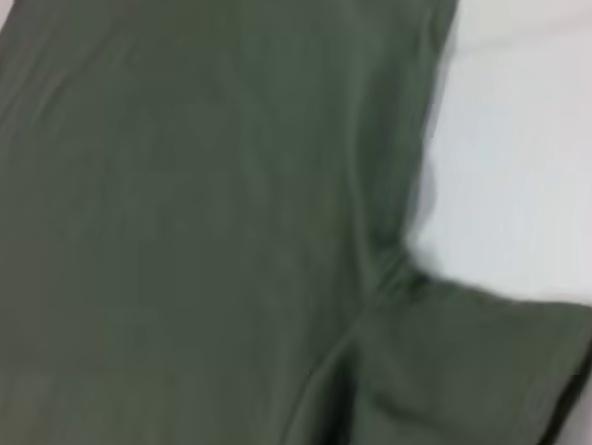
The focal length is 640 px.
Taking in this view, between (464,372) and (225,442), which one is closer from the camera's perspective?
(464,372)

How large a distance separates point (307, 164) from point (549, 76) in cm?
13.1

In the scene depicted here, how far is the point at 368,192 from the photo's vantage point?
32.3cm

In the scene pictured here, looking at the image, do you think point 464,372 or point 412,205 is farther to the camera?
point 412,205

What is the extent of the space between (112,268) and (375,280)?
18.9cm

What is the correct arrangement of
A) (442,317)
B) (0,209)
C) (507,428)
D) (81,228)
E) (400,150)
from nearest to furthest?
(507,428) < (442,317) < (400,150) < (81,228) < (0,209)

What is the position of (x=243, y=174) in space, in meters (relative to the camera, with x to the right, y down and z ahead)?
(-0.032, -0.029, 0.383)

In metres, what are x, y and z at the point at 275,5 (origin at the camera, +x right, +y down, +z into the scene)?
(-0.014, -0.151, 0.451)

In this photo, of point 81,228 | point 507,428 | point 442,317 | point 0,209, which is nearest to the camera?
point 507,428

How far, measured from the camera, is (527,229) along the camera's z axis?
0.27m

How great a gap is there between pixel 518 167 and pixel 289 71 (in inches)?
6.82

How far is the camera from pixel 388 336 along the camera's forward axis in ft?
0.91

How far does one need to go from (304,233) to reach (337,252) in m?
0.03

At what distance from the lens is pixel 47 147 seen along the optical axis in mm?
530

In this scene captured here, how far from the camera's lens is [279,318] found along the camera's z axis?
1.042ft

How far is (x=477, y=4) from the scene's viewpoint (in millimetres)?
348

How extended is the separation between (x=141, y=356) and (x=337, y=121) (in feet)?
0.56

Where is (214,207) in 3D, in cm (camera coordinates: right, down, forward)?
(-4.9, -0.9, 38.4)

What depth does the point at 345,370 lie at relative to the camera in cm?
27.9

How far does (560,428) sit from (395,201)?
0.13 metres

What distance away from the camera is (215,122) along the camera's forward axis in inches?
16.71

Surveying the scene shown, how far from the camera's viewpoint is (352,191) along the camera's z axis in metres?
0.33
